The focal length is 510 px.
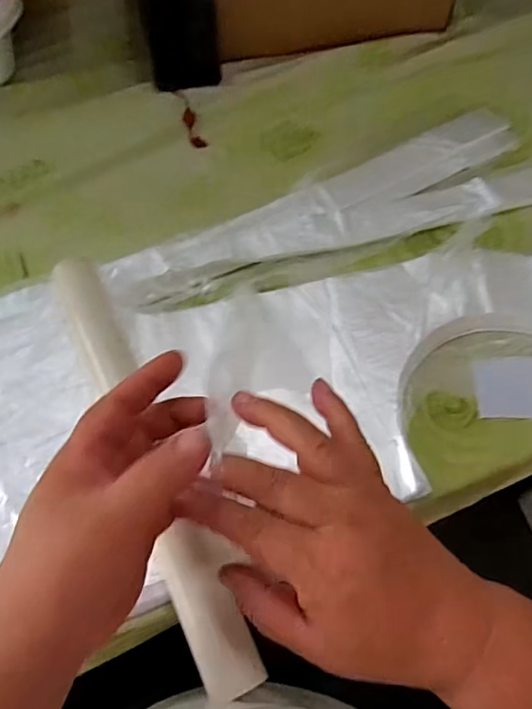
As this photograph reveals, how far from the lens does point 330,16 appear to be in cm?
62.4

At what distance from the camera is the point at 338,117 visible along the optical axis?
1.946ft

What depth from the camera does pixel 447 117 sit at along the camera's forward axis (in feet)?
1.996

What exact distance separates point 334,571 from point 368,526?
28 mm

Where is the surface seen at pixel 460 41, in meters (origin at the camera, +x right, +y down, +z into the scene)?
(0.226, -0.362, 0.653)

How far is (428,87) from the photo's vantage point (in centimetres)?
62.3

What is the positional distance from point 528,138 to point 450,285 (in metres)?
0.237

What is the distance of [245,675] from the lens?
30.2 centimetres

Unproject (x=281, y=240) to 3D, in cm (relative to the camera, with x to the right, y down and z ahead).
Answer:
(1.4, -10.6, 50.4)

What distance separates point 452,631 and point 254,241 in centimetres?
37.3

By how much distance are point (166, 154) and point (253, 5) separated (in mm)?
186

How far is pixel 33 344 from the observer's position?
1.478 feet

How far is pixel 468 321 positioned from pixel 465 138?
0.776ft

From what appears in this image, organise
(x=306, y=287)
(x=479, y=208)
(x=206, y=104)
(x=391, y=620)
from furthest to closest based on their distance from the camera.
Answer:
(x=206, y=104)
(x=479, y=208)
(x=306, y=287)
(x=391, y=620)

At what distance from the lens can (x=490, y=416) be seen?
42.7cm

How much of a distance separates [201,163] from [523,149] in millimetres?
336

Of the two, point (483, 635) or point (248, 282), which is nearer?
point (483, 635)

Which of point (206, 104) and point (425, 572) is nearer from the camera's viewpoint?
point (425, 572)

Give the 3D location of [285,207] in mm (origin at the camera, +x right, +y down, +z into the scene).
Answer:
(18, -143, 527)

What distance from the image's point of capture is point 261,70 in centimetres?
62.8

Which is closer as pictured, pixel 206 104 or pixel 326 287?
pixel 326 287

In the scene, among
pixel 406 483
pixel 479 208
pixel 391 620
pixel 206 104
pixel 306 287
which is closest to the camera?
pixel 391 620

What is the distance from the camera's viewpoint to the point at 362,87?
611mm
